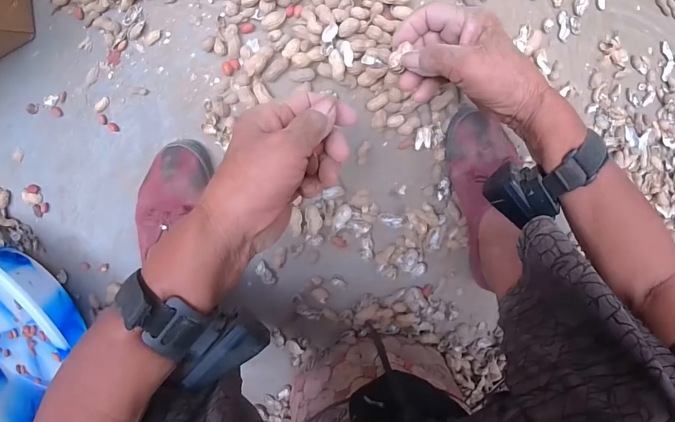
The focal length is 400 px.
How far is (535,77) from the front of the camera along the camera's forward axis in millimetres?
245

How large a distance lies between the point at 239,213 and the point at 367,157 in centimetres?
25.6

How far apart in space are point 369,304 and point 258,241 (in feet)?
0.997

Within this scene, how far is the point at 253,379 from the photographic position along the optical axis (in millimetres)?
549

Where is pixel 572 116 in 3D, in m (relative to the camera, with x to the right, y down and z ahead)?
(0.170, -0.068, 0.246)

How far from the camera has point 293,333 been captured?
51.6 centimetres

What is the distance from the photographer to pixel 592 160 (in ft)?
0.807

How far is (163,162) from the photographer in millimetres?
395

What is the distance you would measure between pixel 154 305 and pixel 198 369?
0.071 meters

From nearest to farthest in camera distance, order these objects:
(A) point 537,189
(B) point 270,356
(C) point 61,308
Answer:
(A) point 537,189 < (C) point 61,308 < (B) point 270,356

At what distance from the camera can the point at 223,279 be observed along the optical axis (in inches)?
8.75

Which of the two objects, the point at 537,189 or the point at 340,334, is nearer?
the point at 537,189

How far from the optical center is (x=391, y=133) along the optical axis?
0.439m

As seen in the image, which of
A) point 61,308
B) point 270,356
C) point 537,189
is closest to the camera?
point 537,189

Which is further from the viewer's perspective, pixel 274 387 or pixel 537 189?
pixel 274 387

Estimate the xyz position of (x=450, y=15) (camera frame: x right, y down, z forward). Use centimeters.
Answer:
(8.2, -14.5, 26.1)

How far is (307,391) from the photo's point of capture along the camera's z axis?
0.478 meters

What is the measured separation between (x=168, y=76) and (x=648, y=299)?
1.669ft

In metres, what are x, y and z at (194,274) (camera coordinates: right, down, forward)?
(-0.077, 0.034, 0.202)

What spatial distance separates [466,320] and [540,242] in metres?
0.343

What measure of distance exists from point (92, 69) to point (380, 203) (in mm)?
383

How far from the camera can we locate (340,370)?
1.534ft
